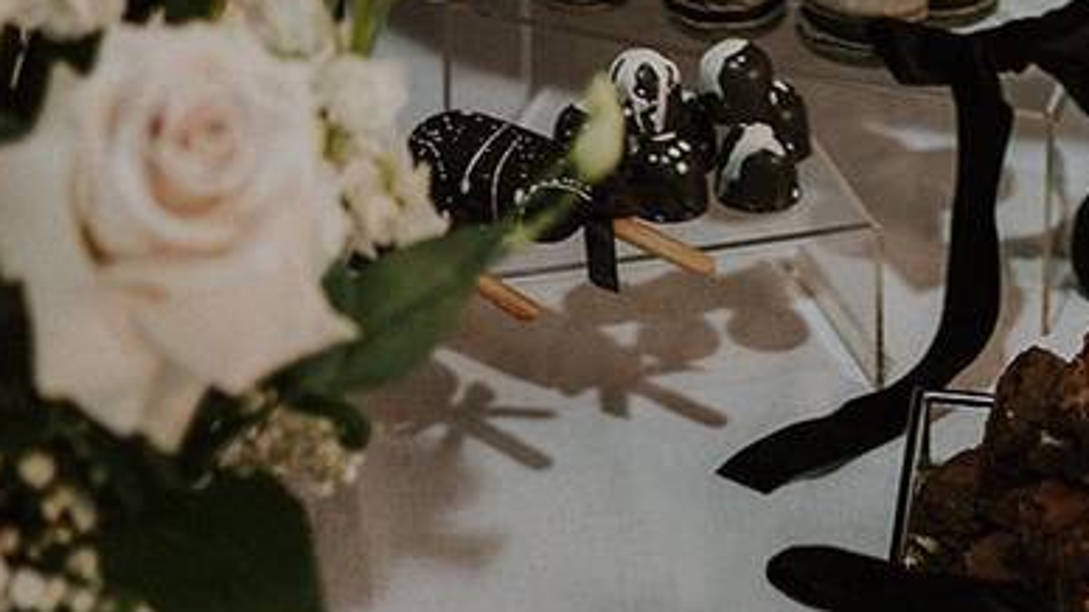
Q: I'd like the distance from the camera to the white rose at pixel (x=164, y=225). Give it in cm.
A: around 104.5 cm
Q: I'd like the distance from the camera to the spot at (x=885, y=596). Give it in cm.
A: around 134.8 cm
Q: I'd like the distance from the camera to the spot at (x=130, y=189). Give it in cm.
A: around 104.4 cm
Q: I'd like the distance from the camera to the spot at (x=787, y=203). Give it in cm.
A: around 154.5 cm
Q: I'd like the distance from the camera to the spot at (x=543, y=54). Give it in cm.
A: around 164.3 cm
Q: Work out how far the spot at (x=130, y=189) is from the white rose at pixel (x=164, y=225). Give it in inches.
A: around 0.4 in
